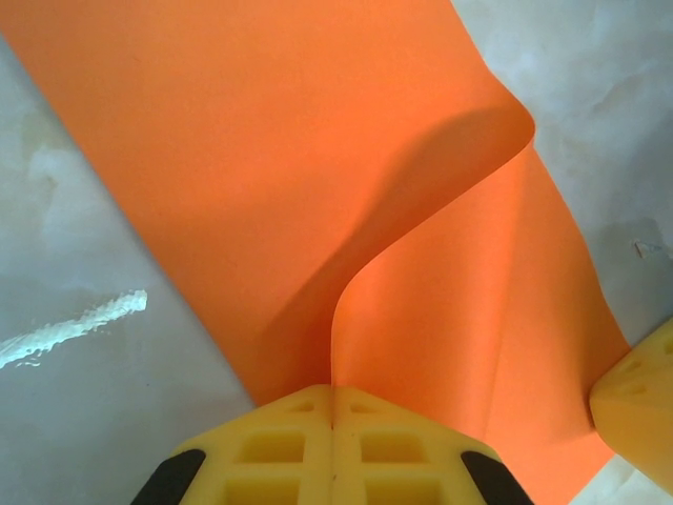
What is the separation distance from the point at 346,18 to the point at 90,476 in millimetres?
114

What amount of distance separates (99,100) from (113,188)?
0.018 meters

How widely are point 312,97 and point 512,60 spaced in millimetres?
58

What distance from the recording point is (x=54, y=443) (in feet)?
0.266

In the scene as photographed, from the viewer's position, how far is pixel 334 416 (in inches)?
2.97

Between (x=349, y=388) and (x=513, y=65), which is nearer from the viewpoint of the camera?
(x=349, y=388)

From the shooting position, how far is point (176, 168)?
0.087 meters

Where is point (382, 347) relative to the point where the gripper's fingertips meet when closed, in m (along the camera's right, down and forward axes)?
(0.012, -0.013, 0.004)

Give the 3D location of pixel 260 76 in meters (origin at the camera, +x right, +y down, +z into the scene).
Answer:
(-0.015, -0.040, 0.091)

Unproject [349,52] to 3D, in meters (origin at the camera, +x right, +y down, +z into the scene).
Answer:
(0.005, -0.048, 0.097)

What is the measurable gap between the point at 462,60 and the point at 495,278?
57 mm

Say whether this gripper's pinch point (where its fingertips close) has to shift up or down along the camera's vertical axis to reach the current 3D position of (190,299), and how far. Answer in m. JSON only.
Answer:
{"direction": "up", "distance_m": 0.025}

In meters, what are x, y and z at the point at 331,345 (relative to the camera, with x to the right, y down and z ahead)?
(0.000, 0.021, 0.095)

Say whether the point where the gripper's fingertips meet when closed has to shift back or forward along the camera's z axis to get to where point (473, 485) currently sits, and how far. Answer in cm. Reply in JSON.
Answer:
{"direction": "back", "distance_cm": 3.8}

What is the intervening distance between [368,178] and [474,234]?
1.22 inches

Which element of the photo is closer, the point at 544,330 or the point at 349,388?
the point at 349,388

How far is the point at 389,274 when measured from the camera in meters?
0.099

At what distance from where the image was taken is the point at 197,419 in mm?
89

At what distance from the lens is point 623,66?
12.2cm

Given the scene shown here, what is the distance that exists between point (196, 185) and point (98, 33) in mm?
35

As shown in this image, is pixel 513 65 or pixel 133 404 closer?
pixel 133 404

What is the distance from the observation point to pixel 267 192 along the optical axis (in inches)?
3.62

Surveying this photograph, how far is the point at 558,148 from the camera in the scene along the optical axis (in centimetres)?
11.6

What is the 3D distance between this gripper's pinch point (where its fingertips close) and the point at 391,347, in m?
0.019

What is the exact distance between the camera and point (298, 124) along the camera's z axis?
0.308 feet
